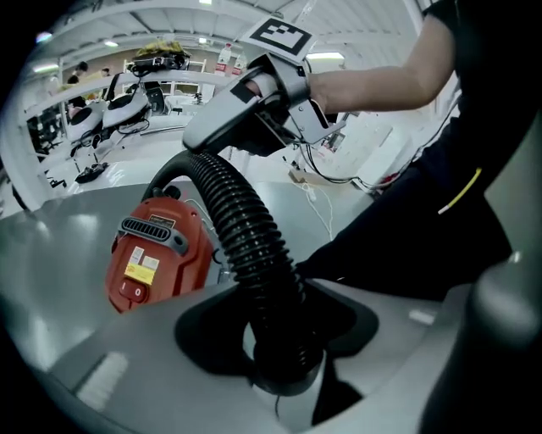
Input: Measure the straight-line distance from the spot at (214,110) to the spot at (268,163).
1. 150 cm
2. 227 cm
3. 100 cm
Output: 2
Input: Checking: how far is the spot at (290,135) from the spot at (318,119)?
1. 2 cm
2. 4 cm
Output: 2
Input: So how far away from us is the spot at (318,119) in this picture?
1. 13 cm
2. 29 cm
3. 63 cm
4. 138 cm
Output: 1
Input: From the camera's point of view, is the spot at (190,197) or the spot at (214,110) farther away?
1. the spot at (214,110)
2. the spot at (190,197)
Output: 2
Input: how far behind the spot at (290,135), depth-wise, is the spot at (323,193)?
1. 434 cm
2. 140 cm
3. 246 cm
Output: 2
Input: how much further is the spot at (268,163) than the spot at (265,151) from the cam
1. 105 cm
2. 201 cm
Output: 2
Input: How far off is the spot at (265,151) from the spot at (190,197)?
1. 36 cm
2. 8 cm
3. 80 cm
4. 17 cm
Output: 3
